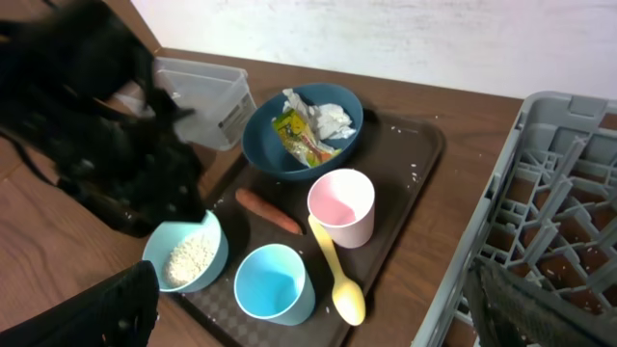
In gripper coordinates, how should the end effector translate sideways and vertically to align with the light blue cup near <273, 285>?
3.9 centimetres to the left / 20.3 centimetres down
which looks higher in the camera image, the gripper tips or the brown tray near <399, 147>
the brown tray near <399, 147>
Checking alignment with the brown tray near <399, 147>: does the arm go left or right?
right
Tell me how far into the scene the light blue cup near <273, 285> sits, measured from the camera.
36.7 centimetres
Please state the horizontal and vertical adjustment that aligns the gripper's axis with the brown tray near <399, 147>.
14.2 centimetres to the right / 9.5 centimetres down
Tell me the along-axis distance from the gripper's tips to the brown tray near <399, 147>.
38.2 centimetres
